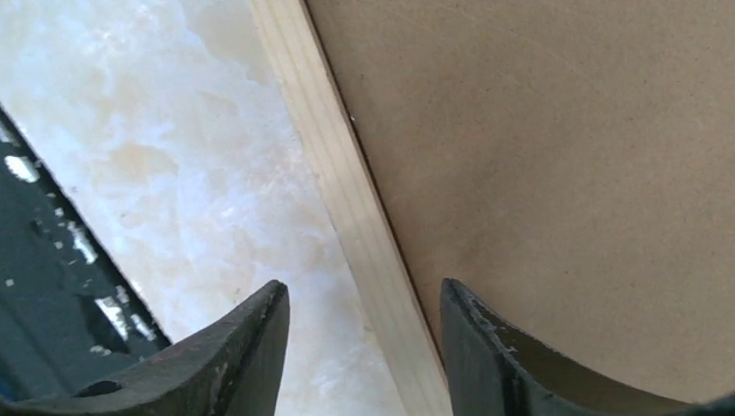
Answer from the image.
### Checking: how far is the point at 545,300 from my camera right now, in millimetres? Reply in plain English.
Approximately 167 millimetres.

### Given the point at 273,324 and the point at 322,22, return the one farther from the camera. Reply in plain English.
The point at 322,22 is farther.

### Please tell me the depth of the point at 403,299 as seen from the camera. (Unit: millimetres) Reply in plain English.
The depth is 170 millimetres.

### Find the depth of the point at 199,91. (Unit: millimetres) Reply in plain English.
Around 167 millimetres.

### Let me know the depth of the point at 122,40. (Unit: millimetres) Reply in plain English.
167 millimetres or so.

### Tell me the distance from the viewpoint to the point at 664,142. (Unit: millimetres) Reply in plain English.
About 155 millimetres from the camera.

